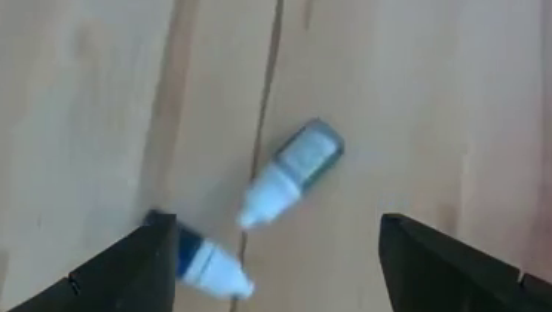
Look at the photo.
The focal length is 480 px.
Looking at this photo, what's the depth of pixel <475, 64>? In camera coordinates, pixel <475, 64> has a depth of 0.216 meters.
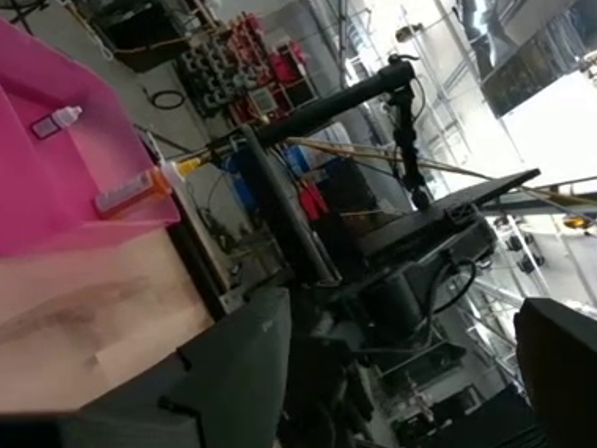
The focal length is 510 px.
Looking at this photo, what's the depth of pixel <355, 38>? In camera coordinates, pixel <355, 38> has a depth of 4.599 meters.
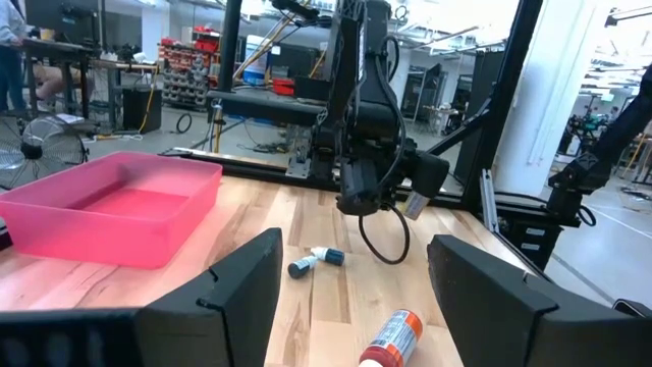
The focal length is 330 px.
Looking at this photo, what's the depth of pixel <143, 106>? In camera coordinates, pixel <143, 106> has a depth of 3.485 meters.
